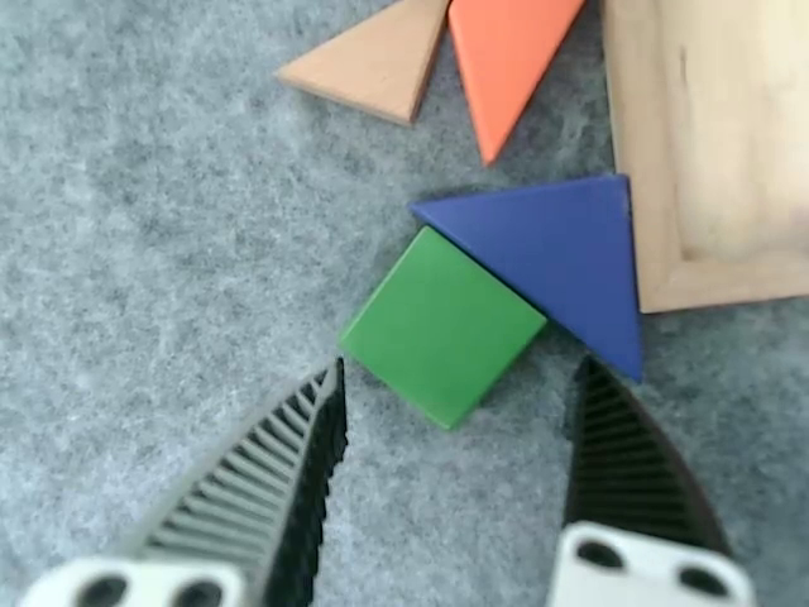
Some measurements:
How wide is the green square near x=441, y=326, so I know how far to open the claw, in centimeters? Probably around 3.5 cm.
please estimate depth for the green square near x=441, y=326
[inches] Looks like 5.2 in.
